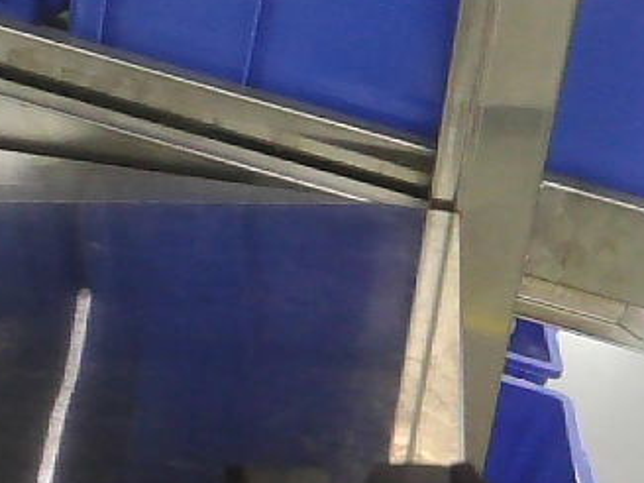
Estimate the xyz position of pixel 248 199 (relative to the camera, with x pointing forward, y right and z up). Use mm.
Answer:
(584, -44, 25)

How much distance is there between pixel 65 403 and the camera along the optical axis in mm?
364

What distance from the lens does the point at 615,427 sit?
1807 mm

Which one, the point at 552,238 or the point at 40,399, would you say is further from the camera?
the point at 552,238

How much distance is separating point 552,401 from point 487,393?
0.603 meters

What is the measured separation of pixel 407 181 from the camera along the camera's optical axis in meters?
0.622

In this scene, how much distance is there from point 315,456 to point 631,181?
378mm

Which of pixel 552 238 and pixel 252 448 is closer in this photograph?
pixel 252 448

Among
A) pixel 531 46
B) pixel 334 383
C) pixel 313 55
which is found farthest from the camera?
pixel 313 55

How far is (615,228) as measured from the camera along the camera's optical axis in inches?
25.05

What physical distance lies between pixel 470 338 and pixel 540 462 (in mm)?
656

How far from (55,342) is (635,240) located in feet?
1.302

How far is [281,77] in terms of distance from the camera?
643 millimetres

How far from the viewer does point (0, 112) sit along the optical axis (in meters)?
0.617

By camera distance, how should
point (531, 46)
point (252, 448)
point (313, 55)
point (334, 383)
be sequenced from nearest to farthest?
point (252, 448), point (334, 383), point (531, 46), point (313, 55)

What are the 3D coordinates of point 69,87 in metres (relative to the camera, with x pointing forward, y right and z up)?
(0.635, -0.162, 0.099)

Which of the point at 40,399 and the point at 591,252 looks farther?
the point at 591,252

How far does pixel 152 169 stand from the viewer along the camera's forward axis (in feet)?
2.048

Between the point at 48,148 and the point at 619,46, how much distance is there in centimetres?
36.7

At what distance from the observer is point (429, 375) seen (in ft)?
1.368

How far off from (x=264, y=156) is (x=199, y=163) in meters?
0.042

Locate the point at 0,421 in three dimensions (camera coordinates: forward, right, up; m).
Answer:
(0.350, -0.115, -0.064)

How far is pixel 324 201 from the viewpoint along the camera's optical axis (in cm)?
58.9
